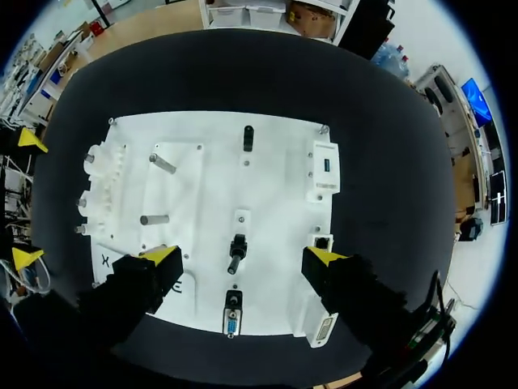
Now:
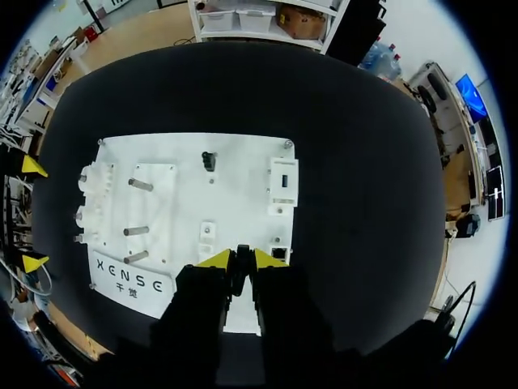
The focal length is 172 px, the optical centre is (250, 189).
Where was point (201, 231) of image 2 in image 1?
[235, 220]
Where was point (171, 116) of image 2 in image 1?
[195, 94]
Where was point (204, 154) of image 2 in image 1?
[247, 128]
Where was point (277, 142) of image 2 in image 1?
[312, 126]
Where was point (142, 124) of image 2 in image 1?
[160, 103]
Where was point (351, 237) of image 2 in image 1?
[381, 228]
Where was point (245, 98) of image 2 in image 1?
[276, 81]
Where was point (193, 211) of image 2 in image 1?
[223, 196]
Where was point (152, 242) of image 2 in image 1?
[172, 234]
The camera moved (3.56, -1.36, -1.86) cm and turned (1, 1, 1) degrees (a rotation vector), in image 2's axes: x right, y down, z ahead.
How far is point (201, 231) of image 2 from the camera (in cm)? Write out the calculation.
In image 1: (235, 220)
Lens distortion: small
Without the rotation = (235, 220) rotated by (-1, -1, -1) degrees = (232, 223)
Parallax in x = 232 - 201 = 31 px
Pixels from centre = 232 - 250 = -18 px
Depth = (focal length * move right - pixels from centre * move ahead) / parallax = (172 * 3.56 - (-18) * (-1.86)) / 31 = (612.32 - 33.48) / 31 = 578.84 / 31 = 18.7 cm
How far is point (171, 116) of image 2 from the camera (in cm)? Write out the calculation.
In image 1: (195, 94)
Lens distortion: too large to triangulate
Depth by eye ≈ 20.7 cm
